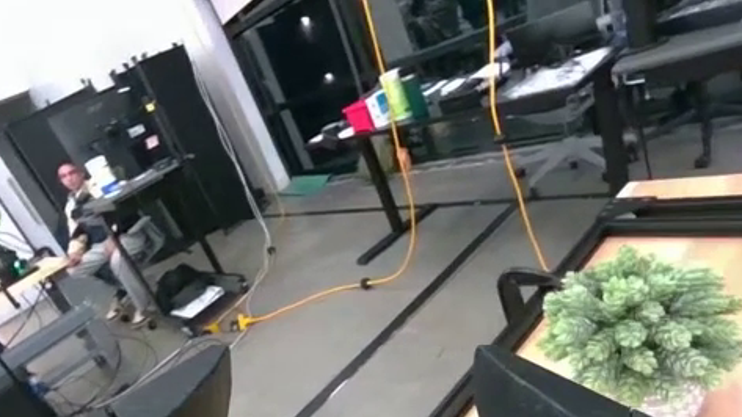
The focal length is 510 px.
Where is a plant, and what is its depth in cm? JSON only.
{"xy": [642, 331], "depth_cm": 38.5}
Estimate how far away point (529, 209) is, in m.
3.247
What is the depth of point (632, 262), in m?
0.432
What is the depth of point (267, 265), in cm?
421.2
